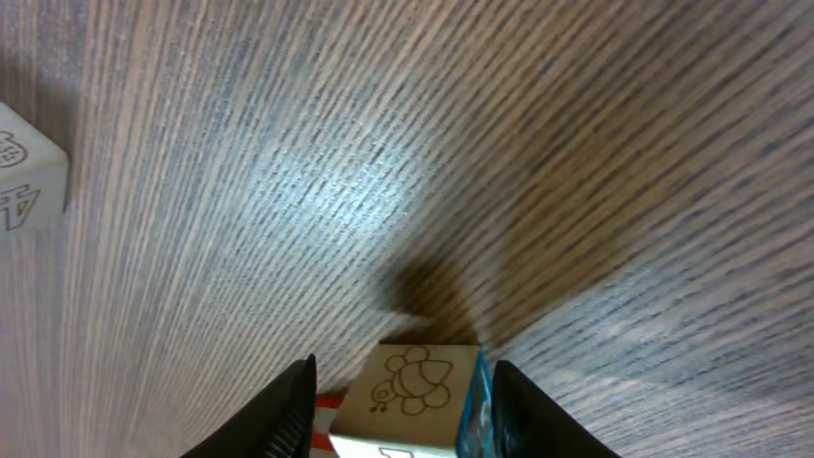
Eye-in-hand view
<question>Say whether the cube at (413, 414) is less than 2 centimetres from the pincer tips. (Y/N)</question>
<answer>Y</answer>
